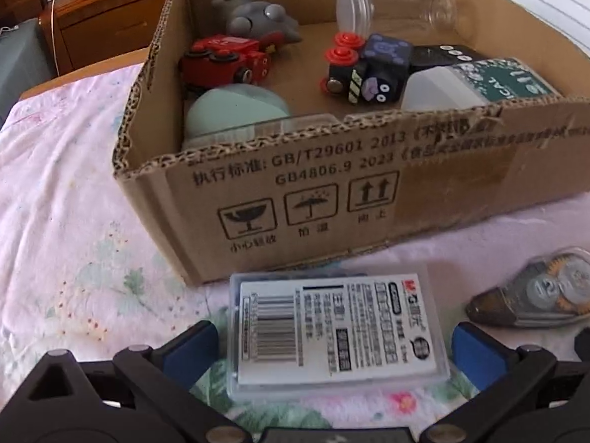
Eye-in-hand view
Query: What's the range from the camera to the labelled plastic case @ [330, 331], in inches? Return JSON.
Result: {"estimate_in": 5.7}
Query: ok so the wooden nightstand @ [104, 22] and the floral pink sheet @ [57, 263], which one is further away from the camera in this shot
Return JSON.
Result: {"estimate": "wooden nightstand"}
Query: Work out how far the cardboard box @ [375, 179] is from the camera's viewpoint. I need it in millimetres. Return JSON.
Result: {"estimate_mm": 136}
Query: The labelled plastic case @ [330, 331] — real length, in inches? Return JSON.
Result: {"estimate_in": 3.4}
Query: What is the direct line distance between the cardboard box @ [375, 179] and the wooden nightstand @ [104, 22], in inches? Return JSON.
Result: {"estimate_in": 40.2}
